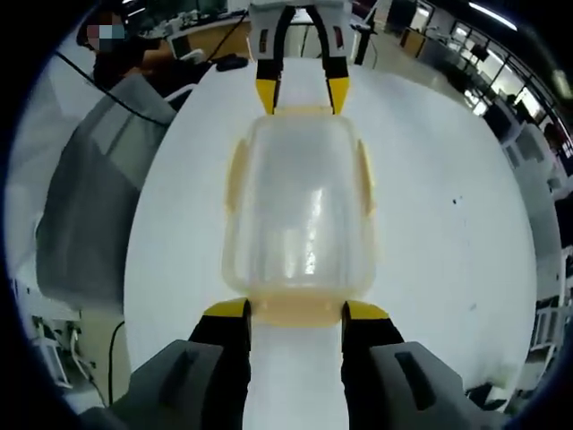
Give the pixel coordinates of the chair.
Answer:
(89, 206)

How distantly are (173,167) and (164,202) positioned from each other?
6.9 cm

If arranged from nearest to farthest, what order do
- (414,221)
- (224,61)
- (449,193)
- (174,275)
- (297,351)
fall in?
(297,351)
(174,275)
(414,221)
(449,193)
(224,61)

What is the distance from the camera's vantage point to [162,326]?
187 mm

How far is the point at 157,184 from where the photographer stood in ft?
0.866

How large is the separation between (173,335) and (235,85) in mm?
522

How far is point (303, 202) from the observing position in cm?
19.8

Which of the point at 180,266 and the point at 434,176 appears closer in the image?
the point at 180,266

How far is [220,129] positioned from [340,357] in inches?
16.17

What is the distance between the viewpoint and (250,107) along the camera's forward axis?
33.1 cm

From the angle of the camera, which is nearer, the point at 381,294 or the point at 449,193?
the point at 381,294

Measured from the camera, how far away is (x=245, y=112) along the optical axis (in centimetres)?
32.5

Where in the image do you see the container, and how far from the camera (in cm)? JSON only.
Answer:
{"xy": [300, 210], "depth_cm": 19.5}

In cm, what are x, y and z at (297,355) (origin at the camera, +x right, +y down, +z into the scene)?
(0.4, 16.7, 18.8)

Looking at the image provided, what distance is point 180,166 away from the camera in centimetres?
27.7

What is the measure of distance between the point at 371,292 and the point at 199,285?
0.728 feet

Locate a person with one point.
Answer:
[134,63]

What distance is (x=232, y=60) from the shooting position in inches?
15.48

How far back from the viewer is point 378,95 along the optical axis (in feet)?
1.234

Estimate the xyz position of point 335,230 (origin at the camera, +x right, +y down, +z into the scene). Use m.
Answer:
(0.041, 0.013, 0.190)
